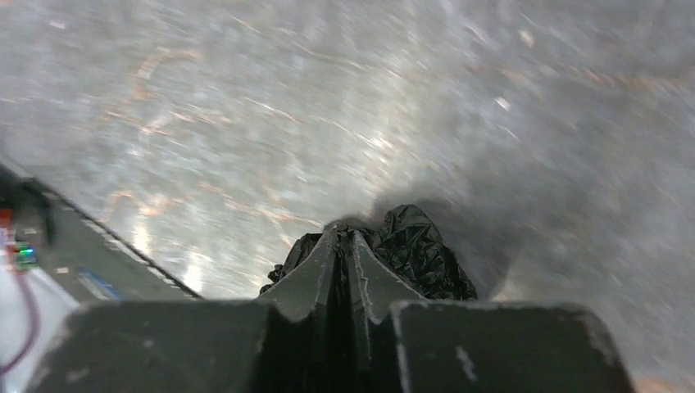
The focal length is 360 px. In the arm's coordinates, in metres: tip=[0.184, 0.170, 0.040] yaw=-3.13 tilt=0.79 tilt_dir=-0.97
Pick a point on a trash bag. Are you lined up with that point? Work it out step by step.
Trash bag: at (406, 243)
Going straight down, the gripper lands at: (374, 217)
Error right in the image ≈ 0.023 m
Error up in the image ≈ -0.004 m
Image right, in the arm's axes = (cos(yaw), sin(yaw)) = (cos(-3.13), sin(-3.13)) = (-1.000, -0.012)
Image up, in the arm's axes = (-sin(yaw), cos(yaw)) = (0.012, -1.000)
Move = error right × image right + error up × image up = 0.023 × (-1.000, -0.012) + (-0.004) × (0.012, -1.000) = (-0.023, 0.004) m
Goal = tip + move = (0.184, 0.170) + (-0.023, 0.004) = (0.161, 0.174) m
Length of the move = √((-0.023)² + 0.004²) = 0.023 m
Lined up (within 0.02 m)? 0.023 ≥ 0.02, so no
